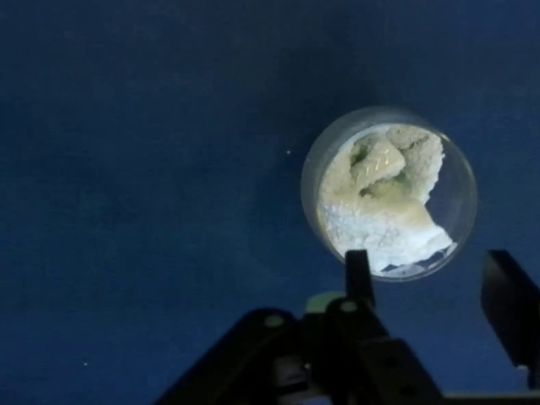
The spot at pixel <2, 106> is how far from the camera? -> 0.336 m
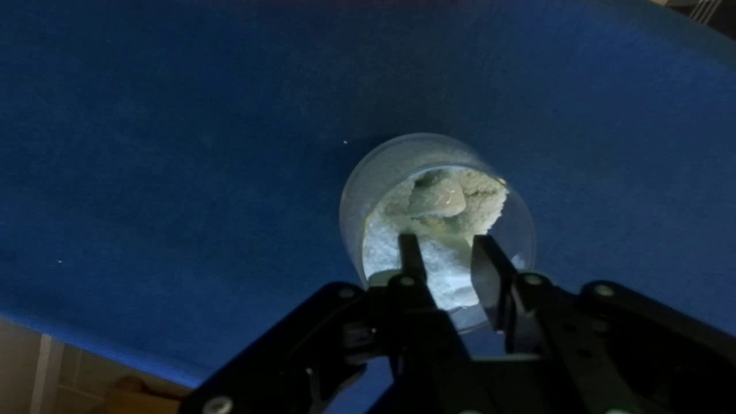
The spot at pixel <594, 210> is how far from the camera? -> 0.269 m
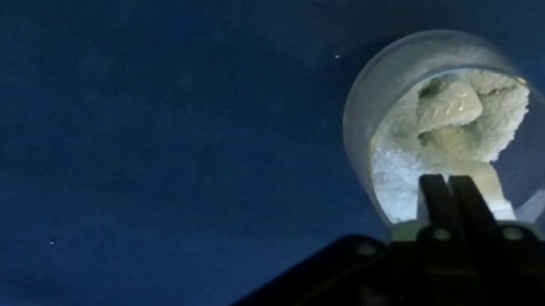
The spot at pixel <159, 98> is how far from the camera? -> 0.306 m
